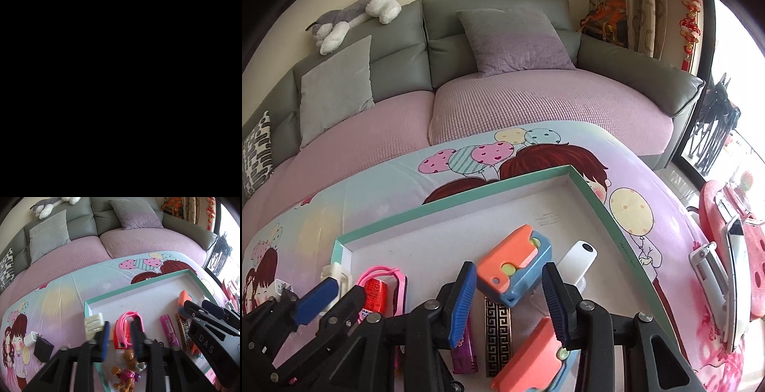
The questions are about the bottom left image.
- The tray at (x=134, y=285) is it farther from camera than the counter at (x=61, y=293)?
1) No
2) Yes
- 1) No
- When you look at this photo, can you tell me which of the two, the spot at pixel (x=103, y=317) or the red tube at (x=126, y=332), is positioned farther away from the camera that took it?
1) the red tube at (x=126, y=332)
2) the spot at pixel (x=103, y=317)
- 2) the spot at pixel (x=103, y=317)
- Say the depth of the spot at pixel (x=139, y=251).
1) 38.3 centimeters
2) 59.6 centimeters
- 1) 38.3 centimeters
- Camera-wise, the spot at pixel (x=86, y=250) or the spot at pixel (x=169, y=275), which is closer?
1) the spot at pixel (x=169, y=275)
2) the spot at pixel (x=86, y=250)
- 1) the spot at pixel (x=169, y=275)
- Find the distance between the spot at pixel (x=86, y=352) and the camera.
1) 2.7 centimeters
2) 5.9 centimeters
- 2) 5.9 centimeters
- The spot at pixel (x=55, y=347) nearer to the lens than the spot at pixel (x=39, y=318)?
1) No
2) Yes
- 2) Yes
